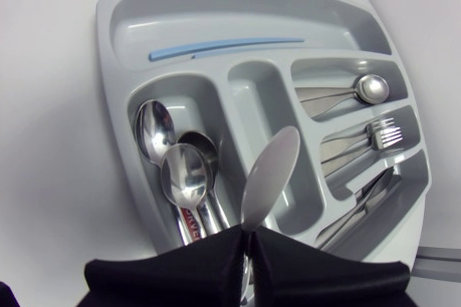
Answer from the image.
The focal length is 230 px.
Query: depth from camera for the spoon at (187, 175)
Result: 13.1 cm.
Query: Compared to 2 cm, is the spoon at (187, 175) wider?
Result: Yes.
